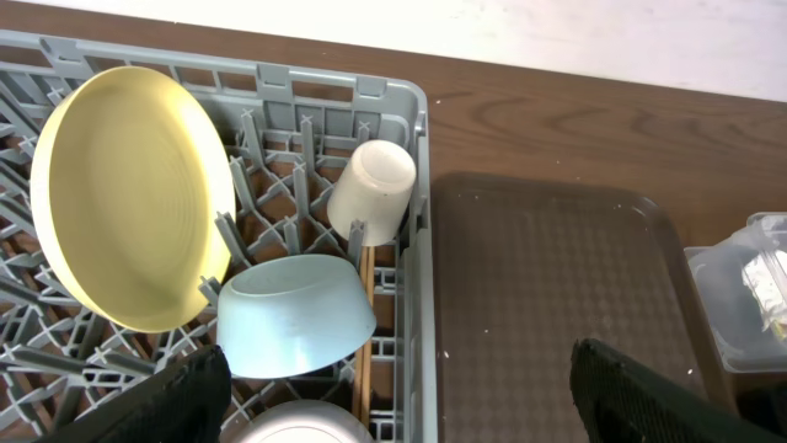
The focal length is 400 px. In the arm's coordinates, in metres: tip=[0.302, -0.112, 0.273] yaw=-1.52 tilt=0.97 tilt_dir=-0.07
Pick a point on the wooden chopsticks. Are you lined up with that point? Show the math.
Wooden chopsticks: at (363, 377)
Going straight down, the gripper lands at: (339, 413)
Offset right in the image ≈ 0.021 m
Offset up in the image ≈ 0.031 m
Image right, in the arm's axes = (cos(yaw), sin(yaw)) = (cos(-1.52), sin(-1.52)) = (0.051, -0.999)
Image up, in the arm's axes = (-sin(yaw), cos(yaw)) = (0.999, 0.051)
Move = offset right * image right + offset up * image up = 0.021 * (0.051, -0.999) + 0.031 * (0.999, 0.051) = (0.032, -0.019) m
Goal = tip + move = (0.302, -0.112) + (0.032, -0.019) = (0.334, -0.131) m
Distance to move = sqrt(0.032^2 + (-0.019)^2) = 0.037 m
Lined up (within 0.02 m)? 0.037 >= 0.02, so no
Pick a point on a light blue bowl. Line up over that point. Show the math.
Light blue bowl: at (295, 314)
Going straight down, the gripper lands at: (339, 413)
Offset right in the image ≈ -0.034 m
Offset up in the image ≈ 0.054 m
Image right, in the arm's axes = (cos(yaw), sin(yaw)) = (cos(-1.52), sin(-1.52)) = (0.051, -0.999)
Image up, in the arm's axes = (-sin(yaw), cos(yaw)) = (0.999, 0.051)
Move = offset right * image right + offset up * image up = -0.034 * (0.051, -0.999) + 0.054 * (0.999, 0.051) = (0.052, 0.037) m
Goal = tip + move = (0.302, -0.112) + (0.052, 0.037) = (0.354, -0.075) m
Distance to move = sqrt(0.052^2 + 0.037^2) = 0.064 m
Lined up to begin with (within 0.02 m)? 0.064 >= 0.02, so no
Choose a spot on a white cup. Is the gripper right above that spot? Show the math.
White cup: at (375, 191)
Going straight down, the gripper lands at: (339, 413)
Offset right in the image ≈ 0.016 m
Offset up in the image ≈ 0.164 m
Image right, in the arm's axes = (cos(yaw), sin(yaw)) = (cos(-1.52), sin(-1.52)) = (0.051, -0.999)
Image up, in the arm's axes = (-sin(yaw), cos(yaw)) = (0.999, 0.051)
Move = offset right * image right + offset up * image up = 0.016 * (0.051, -0.999) + 0.164 * (0.999, 0.051) = (0.165, -0.008) m
Goal = tip + move = (0.302, -0.112) + (0.165, -0.008) = (0.467, -0.120) m
Distance to move = sqrt(0.165^2 + (-0.008)^2) = 0.165 m
Lined up (within 0.02 m)? 0.165 >= 0.02, so no
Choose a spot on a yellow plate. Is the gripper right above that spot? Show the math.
Yellow plate: at (130, 196)
Going straight down, the gripper lands at: (339, 413)
Offset right in the image ≈ -0.159 m
Offset up in the image ≈ 0.134 m
Image right, in the arm's axes = (cos(yaw), sin(yaw)) = (cos(-1.52), sin(-1.52)) = (0.051, -0.999)
Image up, in the arm's axes = (-sin(yaw), cos(yaw)) = (0.999, 0.051)
Move = offset right * image right + offset up * image up = -0.159 * (0.051, -0.999) + 0.134 * (0.999, 0.051) = (0.126, 0.166) m
Goal = tip + move = (0.302, -0.112) + (0.126, 0.166) = (0.428, 0.054) m
Distance to move = sqrt(0.126^2 + 0.166^2) = 0.208 m
Lined up (within 0.02 m)? 0.208 >= 0.02, so no
